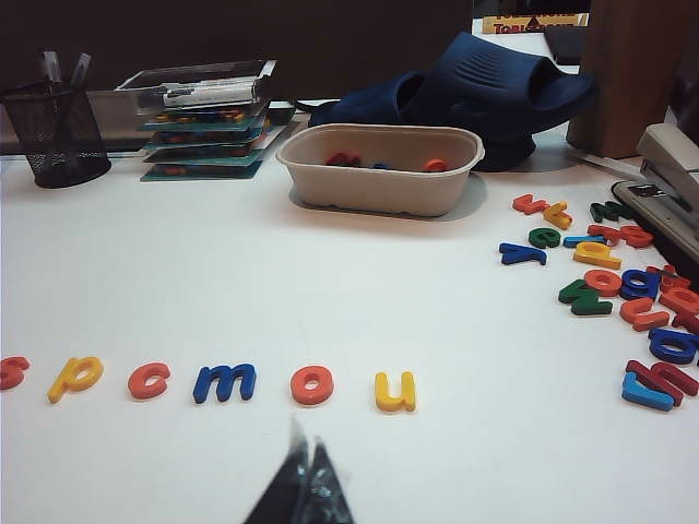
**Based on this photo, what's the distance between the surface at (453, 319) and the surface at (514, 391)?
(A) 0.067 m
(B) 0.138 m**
A

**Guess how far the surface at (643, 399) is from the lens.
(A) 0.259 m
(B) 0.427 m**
A

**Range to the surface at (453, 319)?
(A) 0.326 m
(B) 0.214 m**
A

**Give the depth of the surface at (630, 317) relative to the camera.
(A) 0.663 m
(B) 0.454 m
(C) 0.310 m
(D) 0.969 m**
C

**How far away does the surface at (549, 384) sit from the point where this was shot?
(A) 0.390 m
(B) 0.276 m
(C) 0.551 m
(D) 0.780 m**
B

